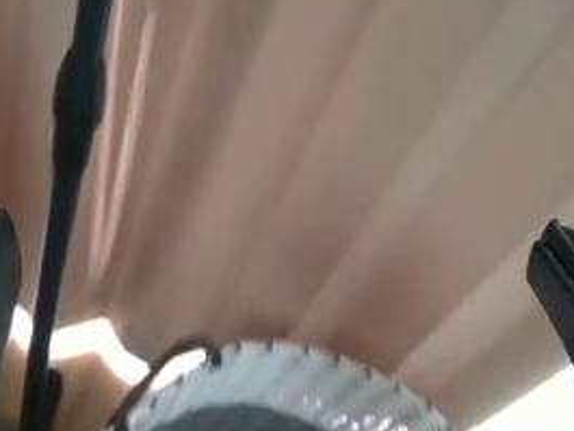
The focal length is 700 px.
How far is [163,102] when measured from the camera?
811 mm

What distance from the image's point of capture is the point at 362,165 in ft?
2.925

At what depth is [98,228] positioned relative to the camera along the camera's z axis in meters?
1.011

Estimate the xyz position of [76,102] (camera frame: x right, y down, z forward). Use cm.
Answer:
(-14.9, -7.9, 49.2)

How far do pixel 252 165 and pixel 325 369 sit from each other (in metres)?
0.272

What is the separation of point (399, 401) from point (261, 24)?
44.8 cm

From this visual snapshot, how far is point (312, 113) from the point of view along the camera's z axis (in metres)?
0.827

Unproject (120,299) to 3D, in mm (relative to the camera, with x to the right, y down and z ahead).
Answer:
(-284, 144, 1164)

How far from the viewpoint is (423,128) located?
0.840 m

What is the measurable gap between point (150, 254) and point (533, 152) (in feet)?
1.812

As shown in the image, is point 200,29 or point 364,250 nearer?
point 200,29

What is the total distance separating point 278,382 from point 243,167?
0.897 feet

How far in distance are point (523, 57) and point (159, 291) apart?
25.78 inches

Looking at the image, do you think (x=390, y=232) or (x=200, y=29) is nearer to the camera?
(x=200, y=29)

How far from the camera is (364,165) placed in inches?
35.09

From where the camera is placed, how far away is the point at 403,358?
120.1 centimetres

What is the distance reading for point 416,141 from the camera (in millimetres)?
859

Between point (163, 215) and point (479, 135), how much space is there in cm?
43.1

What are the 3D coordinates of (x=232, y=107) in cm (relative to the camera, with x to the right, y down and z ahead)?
(-6.4, -12.3, 81.9)

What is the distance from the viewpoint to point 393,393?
813 millimetres
